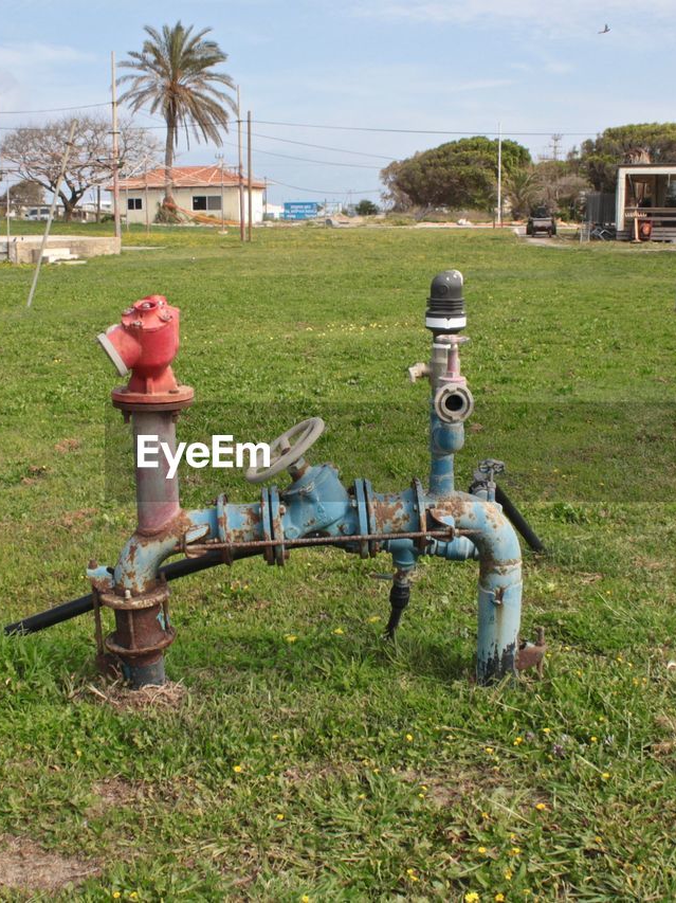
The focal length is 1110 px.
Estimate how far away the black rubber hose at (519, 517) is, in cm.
468.9
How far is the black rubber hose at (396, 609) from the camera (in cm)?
364.8
